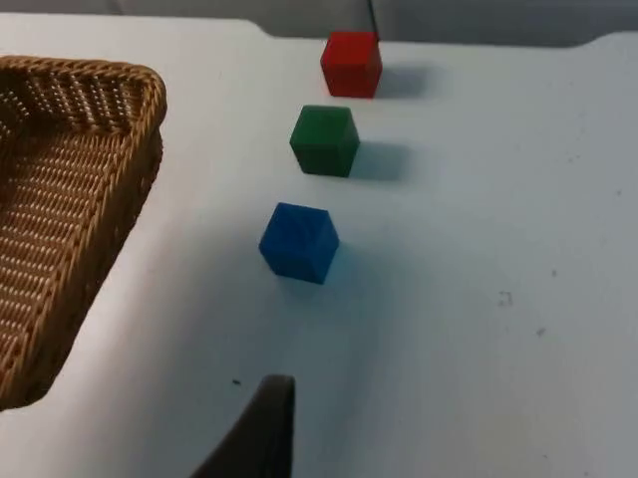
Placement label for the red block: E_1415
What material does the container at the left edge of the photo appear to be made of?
Woven wicker

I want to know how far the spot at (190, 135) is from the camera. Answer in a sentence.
The spot at (190, 135) sits 68.9 cm from the camera.

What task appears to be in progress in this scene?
The gripper appears to be preparing to pick up the coloured blocks, possibly to place them in the basket.

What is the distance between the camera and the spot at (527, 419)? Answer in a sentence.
From the viewpoint of this photo, the spot at (527, 419) is 44.3 cm away.

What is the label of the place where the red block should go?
The red block should go to the place labelled E_1415.

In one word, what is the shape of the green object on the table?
Cube

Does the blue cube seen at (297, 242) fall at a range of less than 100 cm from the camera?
yes

